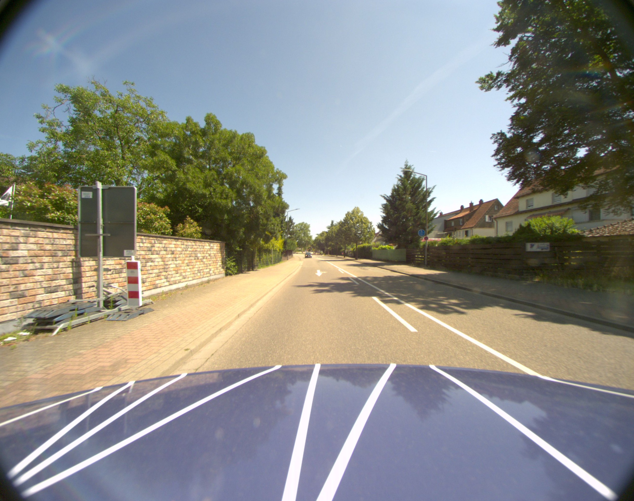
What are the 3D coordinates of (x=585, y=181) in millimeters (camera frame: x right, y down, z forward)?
(14741, -3962, 12300)

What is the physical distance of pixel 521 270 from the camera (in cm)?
1080

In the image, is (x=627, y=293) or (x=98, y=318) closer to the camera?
(x=98, y=318)

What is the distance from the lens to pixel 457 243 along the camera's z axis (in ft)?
53.5

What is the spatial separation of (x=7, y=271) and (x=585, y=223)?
3725cm

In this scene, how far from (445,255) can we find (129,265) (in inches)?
855

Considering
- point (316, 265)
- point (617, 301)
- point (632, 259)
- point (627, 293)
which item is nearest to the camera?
point (617, 301)

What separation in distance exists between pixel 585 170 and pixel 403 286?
435 inches

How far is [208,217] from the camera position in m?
12.5

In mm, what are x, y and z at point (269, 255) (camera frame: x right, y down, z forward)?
(-5207, 279, 23852)

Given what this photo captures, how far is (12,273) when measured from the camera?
400cm

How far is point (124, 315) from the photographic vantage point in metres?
5.17

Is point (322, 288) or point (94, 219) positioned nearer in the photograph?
point (94, 219)

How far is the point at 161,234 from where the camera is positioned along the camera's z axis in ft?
27.6

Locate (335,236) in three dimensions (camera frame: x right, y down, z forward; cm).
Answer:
(405, -372, 5075)

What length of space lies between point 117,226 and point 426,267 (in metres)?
20.5

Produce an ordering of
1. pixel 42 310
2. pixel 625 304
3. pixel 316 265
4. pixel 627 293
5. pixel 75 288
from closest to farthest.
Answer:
pixel 42 310 → pixel 75 288 → pixel 625 304 → pixel 627 293 → pixel 316 265

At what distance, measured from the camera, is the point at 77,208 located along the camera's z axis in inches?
195

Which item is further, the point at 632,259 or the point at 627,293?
the point at 632,259

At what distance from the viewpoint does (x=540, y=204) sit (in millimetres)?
28491

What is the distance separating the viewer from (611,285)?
315 inches

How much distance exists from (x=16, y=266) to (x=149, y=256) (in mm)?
3180

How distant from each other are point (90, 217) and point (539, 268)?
16.8 m
